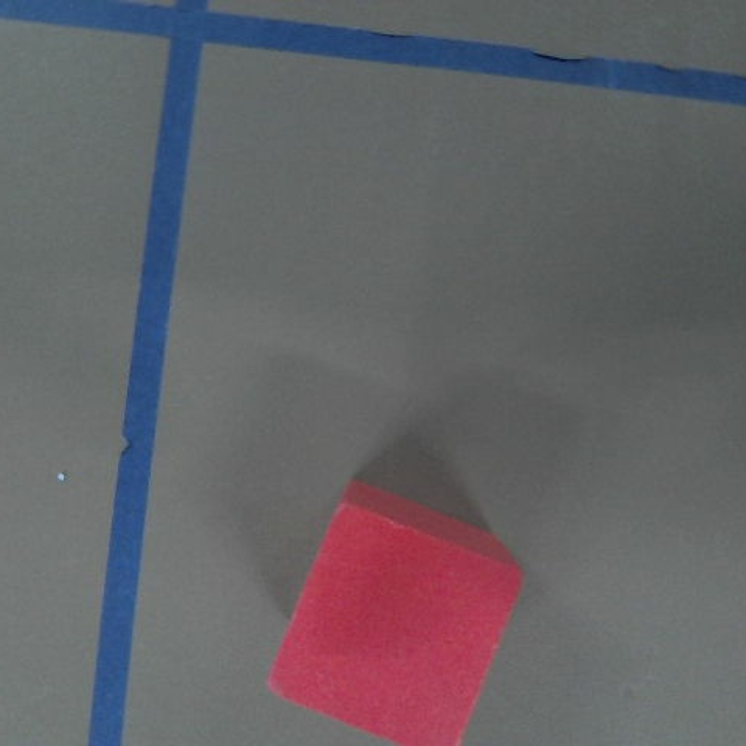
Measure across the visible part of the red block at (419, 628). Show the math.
Physical size ≈ 5.0 cm
Edges: (307, 584), (492, 657)
Size in pixels = sqrt((492 - 307)^2 + (657 - 584)^2) = 199 px
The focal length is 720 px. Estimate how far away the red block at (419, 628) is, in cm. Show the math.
Distance = focal length * physical size / size in pixels = 720 * 5.0 / 199 = 18.1 cm
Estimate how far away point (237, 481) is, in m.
0.23
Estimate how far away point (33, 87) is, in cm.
22.7
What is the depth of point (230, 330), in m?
0.23
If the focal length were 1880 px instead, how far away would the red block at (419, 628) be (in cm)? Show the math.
Distance = focal length * physical size / size in pixels = 1880 * 5.0 / 199 = 47.2 cm
